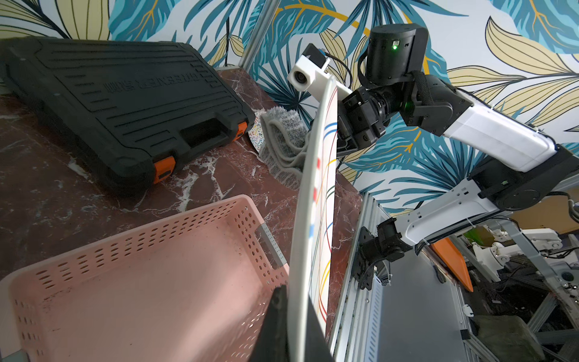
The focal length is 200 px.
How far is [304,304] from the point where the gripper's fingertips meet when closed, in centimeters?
3.3

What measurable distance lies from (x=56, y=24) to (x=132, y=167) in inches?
11.13

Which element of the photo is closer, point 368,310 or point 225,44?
point 368,310

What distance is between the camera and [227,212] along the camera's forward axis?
1.322 feet

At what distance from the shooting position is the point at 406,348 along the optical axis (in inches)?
21.14

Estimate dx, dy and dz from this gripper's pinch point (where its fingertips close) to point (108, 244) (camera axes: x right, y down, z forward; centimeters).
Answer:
(-21.9, 2.3, 15.0)

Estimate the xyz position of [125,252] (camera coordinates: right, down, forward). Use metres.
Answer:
(-0.230, 0.095, 0.285)

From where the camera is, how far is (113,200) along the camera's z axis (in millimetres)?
337

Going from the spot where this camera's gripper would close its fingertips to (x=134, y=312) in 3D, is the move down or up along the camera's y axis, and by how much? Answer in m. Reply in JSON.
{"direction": "down", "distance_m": 0.121}

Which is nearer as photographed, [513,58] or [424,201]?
[513,58]

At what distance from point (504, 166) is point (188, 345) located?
61.9cm

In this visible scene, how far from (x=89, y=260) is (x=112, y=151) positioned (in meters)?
0.144

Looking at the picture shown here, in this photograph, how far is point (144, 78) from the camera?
1.334 feet

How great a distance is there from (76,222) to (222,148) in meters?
0.307

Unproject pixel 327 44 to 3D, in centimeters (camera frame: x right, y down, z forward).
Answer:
(13.4, -44.5, 70.7)

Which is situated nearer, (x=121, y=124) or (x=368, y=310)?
(x=121, y=124)

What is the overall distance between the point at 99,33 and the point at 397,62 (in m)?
0.552

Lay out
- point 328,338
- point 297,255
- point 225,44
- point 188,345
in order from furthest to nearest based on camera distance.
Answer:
point 225,44, point 328,338, point 188,345, point 297,255

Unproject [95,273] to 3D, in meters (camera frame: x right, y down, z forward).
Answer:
(-0.263, 0.118, 0.275)

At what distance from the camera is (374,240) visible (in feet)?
1.973

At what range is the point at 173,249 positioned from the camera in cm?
34.8

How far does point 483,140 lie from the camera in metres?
0.326

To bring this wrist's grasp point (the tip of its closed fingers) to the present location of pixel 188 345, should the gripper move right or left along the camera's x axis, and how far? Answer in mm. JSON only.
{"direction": "left", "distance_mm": 146}

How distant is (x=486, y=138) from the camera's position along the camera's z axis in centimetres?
32.3

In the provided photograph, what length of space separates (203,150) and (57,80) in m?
0.227

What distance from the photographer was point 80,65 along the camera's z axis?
1.120 ft

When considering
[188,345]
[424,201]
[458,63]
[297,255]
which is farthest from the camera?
[424,201]
